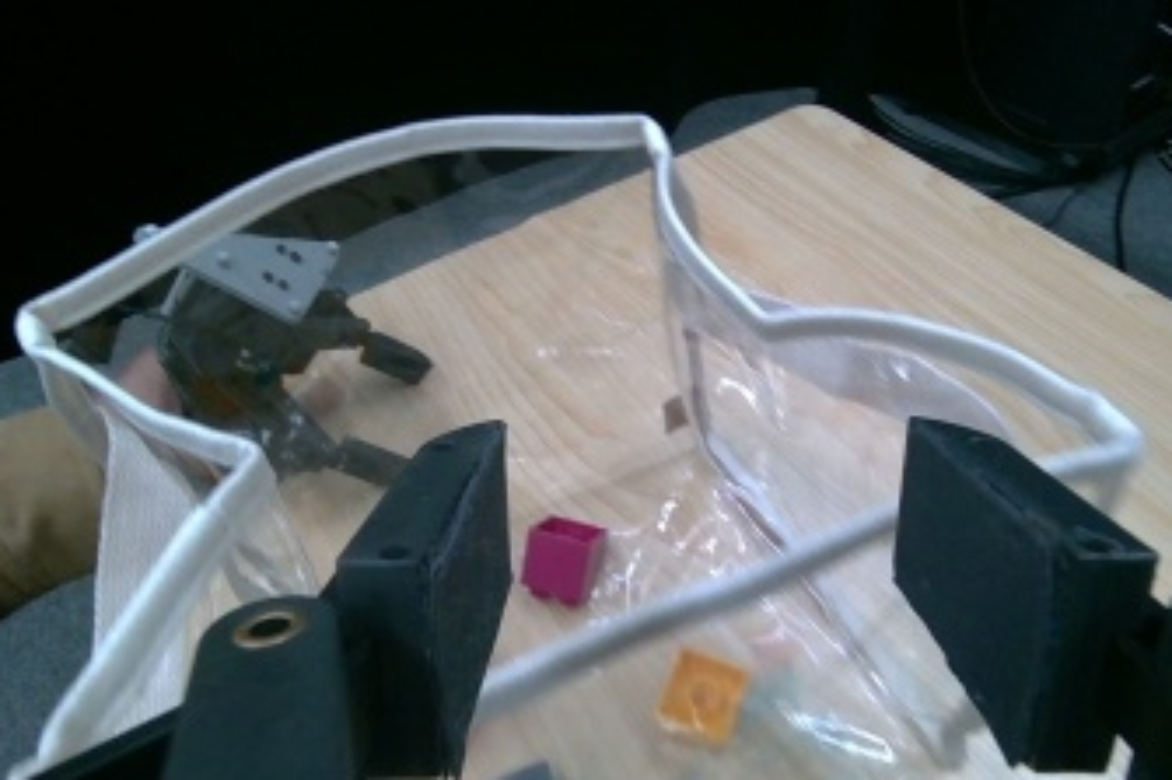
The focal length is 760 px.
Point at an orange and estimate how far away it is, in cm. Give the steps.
Location: (704, 694)
Opposite edges: (687, 739), (719, 658)
Span in the image = sqrt((719 - 687)^2 + (739 - 658)^2) = 87 px
True span ≈ 3.5 cm
Depth = focal length * true span / span in the image = 760 * 3.5 / 87 = 30.6 cm
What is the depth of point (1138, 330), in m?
0.457
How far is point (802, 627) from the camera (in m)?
0.353
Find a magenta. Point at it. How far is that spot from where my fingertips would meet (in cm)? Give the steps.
Where the fingertips would meet: pixel (699, 464), depth ≈ 11.2 cm
Magenta: pixel (568, 564), depth ≈ 35.7 cm
Forward = object depth - fingertip depth = 35.7 - 11.2 = 24.5 cm
Right of the fingertips ≈ -4.2 cm
Down from the fingertips ≈ 6.1 cm
Straight-line distance = sqrt(forward^2 + right^2 + down^2) = sqrt(24.5^2 + (-4.2)^2 + 6.1^2) = 25.6 cm
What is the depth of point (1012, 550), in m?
0.078
